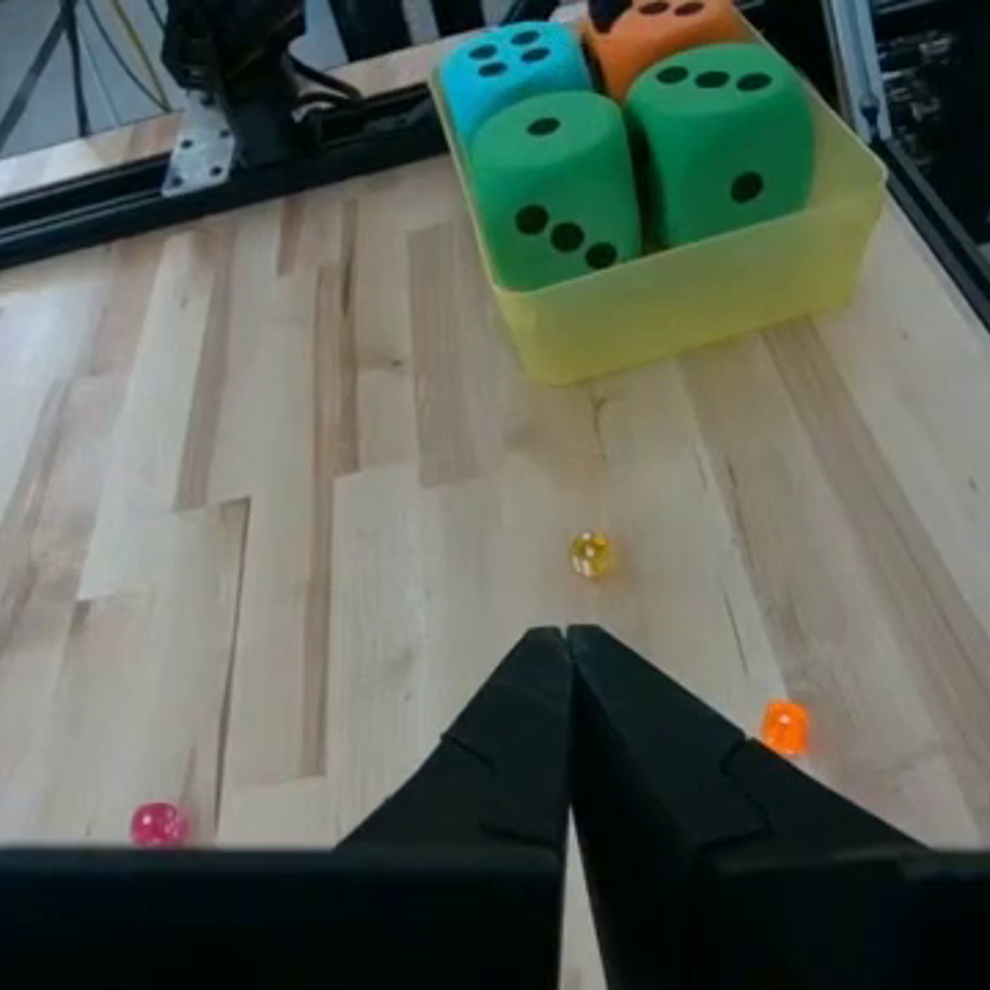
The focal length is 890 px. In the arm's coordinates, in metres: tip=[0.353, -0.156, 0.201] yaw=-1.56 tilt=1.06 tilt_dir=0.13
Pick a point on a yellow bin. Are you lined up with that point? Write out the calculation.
Yellow bin: at (702, 298)
Where the gripper would land, going straight down: below the image
Gap right in the image ≈ 0.055 m
Gap up in the image ≈ 0.285 m
Image right, in the arm's axes = (cos(yaw), sin(yaw)) = (cos(-1.56), sin(-1.56)) = (0.011, -1.000)
Image up, in the arm's axes = (-sin(yaw), cos(yaw)) = (1.000, 0.011)
Move = gap right × image right + gap up × image up = 0.055 × (0.011, -1.000) + 0.285 × (1.000, 0.011) = (0.286, -0.052) m
New position = tip + move = (0.353, -0.156) + (0.286, -0.052) = (0.639, -0.208) m
Length of the move = √(0.286² + (-0.052)²) = 0.291 m
Lined up (within 0.02 m)? 0.291 ≥ 0.02, so no
